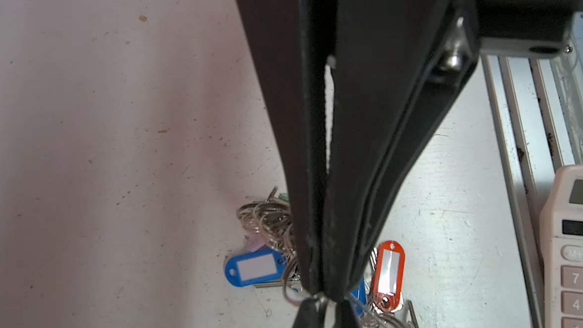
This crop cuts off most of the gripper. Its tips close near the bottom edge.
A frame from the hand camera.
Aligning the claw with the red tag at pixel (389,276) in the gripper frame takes 2.0 inches right and 4.8 inches down.
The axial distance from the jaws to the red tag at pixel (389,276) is 4.8 inches.
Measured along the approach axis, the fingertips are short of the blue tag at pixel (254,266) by 5.0 inches.
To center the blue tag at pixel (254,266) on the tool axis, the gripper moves 2.1 inches left and 4.5 inches down.
